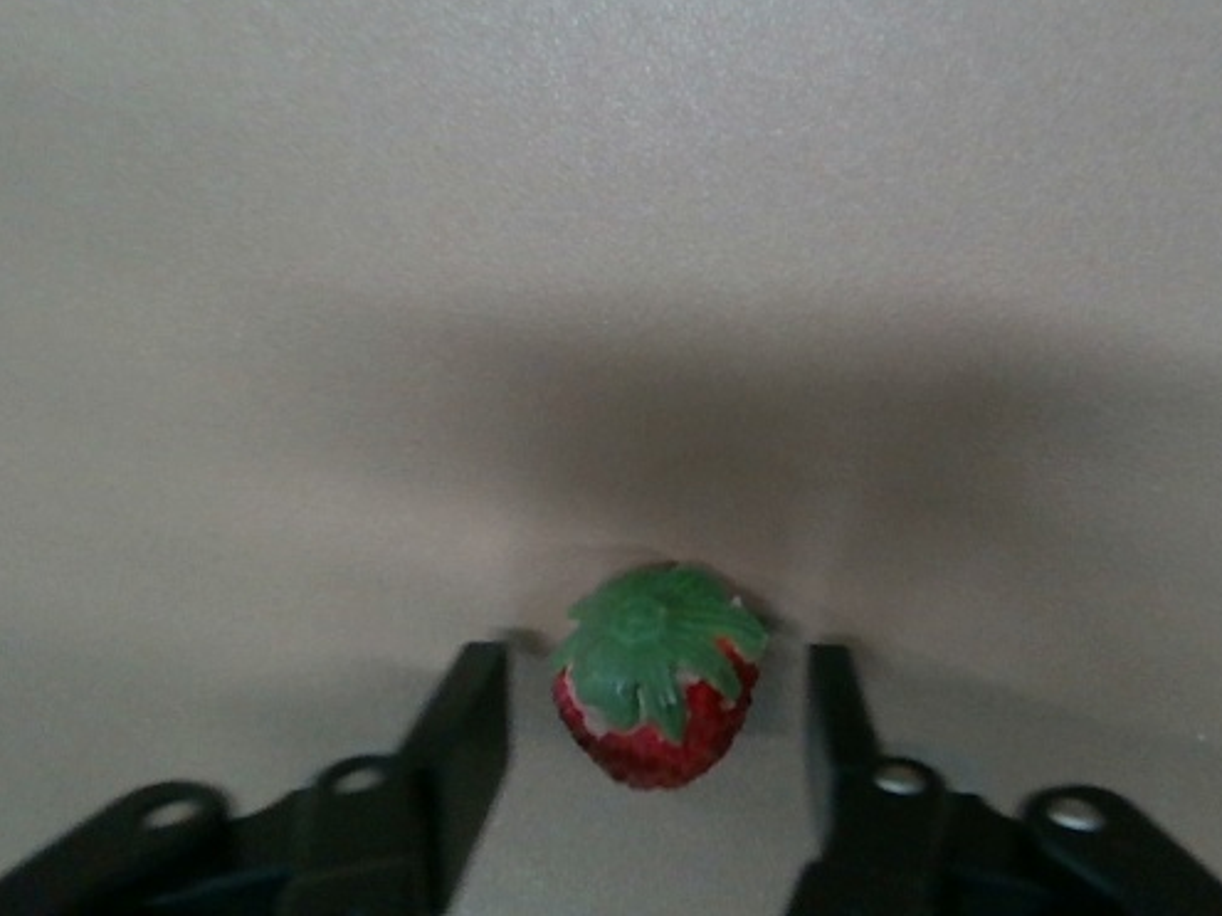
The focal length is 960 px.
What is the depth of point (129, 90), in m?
0.147
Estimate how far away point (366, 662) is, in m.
0.161
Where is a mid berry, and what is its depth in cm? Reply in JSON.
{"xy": [657, 699], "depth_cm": 13.7}
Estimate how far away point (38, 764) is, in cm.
16.8
